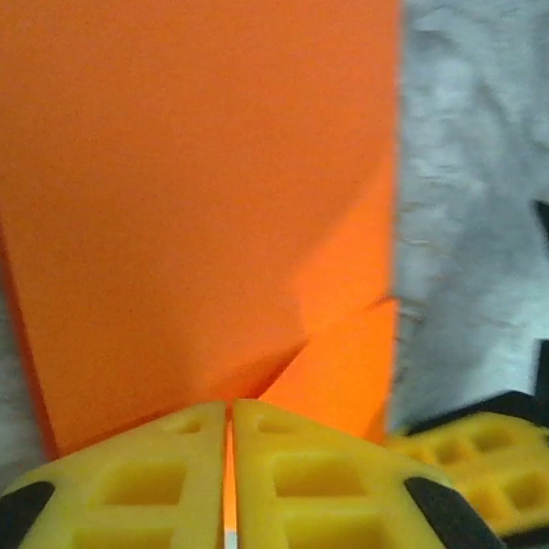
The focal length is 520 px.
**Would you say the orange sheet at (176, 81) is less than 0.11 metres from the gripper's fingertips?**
yes

